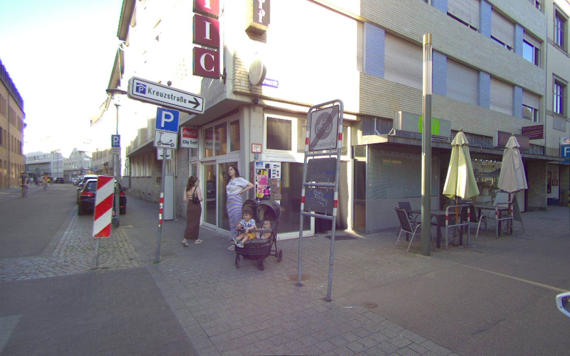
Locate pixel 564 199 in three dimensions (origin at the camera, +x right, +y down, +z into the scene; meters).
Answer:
(17.57, 1.16, 18.54)

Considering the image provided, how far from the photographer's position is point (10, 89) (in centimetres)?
4231

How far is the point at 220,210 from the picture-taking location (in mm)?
8206

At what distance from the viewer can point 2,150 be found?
3644 centimetres

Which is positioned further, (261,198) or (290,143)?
(290,143)

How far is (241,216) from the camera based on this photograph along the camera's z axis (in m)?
5.16

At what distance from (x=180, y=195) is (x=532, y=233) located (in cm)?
970

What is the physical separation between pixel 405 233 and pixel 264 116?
483 cm

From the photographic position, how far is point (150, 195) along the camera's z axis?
1781 centimetres

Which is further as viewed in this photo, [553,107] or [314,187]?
[553,107]

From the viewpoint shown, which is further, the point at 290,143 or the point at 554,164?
the point at 554,164

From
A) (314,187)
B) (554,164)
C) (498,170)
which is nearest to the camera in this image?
(314,187)

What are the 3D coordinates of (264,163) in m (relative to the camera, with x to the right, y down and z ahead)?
(-0.51, -0.36, 6.57)

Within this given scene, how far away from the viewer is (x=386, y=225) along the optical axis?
8816 mm

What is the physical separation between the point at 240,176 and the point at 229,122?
6.53 feet

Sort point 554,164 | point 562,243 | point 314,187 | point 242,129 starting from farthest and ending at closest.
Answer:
point 554,164, point 562,243, point 242,129, point 314,187

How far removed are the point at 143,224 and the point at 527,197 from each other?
19184mm

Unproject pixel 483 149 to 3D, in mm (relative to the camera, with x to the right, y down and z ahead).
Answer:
(7116, -1061, 10613)

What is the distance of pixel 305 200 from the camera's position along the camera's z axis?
4295 mm

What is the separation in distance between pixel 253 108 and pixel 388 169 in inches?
181

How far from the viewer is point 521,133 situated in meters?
13.8

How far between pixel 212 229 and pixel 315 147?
5020 mm

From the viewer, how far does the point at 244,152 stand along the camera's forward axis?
260 inches
